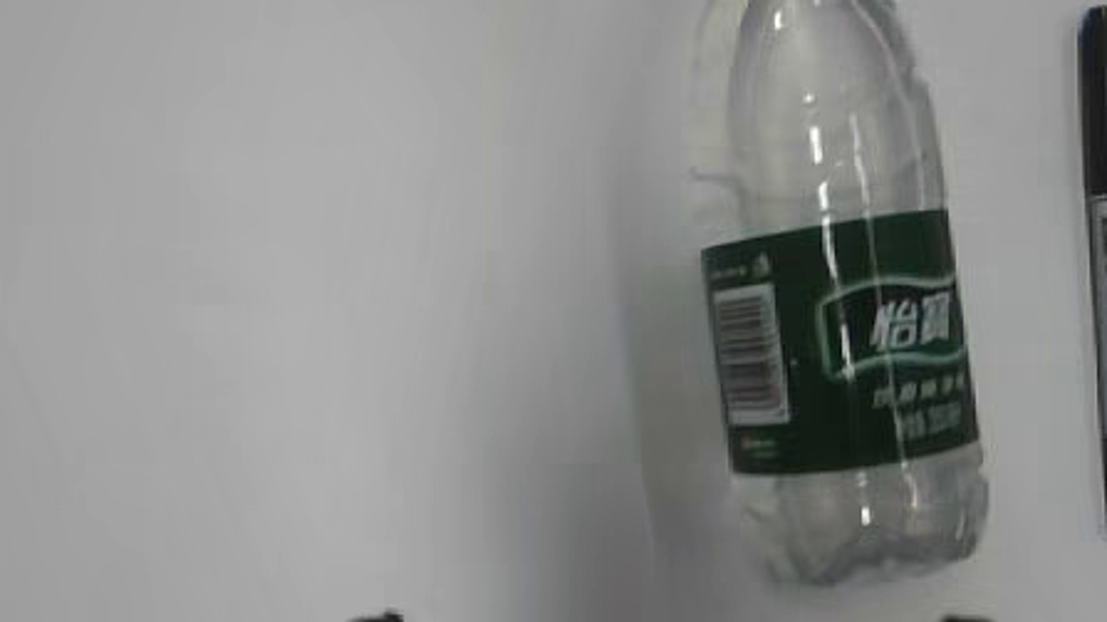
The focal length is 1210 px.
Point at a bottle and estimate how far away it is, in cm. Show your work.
Position in the image: (820, 219)
Opposite edges: (695, 219), (942, 183)
Span in pixels = √((942 - 695)² + (219 - 183)²) = 250 px
Real span ≈ 5.6 cm
Distance from the camera = focal length × real span / span in pixels = 1210 × 5.6 / 250 = 27.1 cm
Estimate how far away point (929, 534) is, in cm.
27.6
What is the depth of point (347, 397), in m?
0.31
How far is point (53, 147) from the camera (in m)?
0.30
